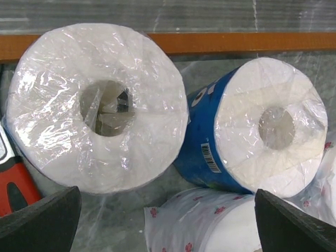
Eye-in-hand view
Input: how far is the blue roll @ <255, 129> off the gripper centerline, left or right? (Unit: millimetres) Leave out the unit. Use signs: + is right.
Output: 63
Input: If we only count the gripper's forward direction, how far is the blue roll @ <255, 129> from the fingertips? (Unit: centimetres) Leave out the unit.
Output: 8.2
